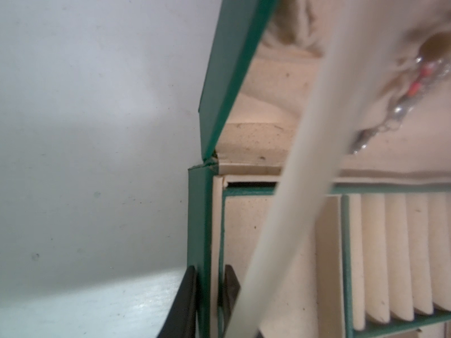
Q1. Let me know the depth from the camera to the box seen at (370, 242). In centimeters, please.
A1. 12.2 cm

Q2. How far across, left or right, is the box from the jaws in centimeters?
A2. right 10.3 cm

